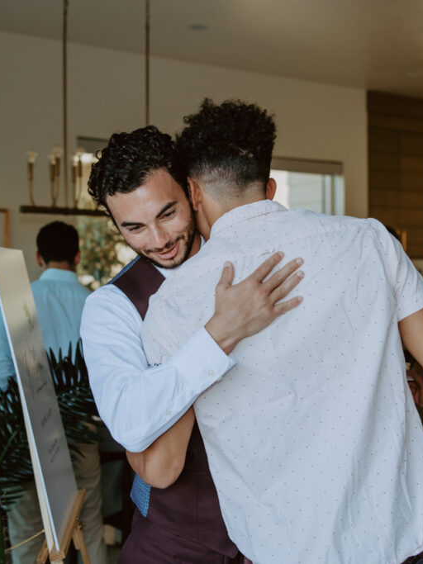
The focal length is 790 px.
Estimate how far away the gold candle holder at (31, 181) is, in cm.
432.0
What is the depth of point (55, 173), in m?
4.336
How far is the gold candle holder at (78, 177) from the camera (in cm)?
441.0
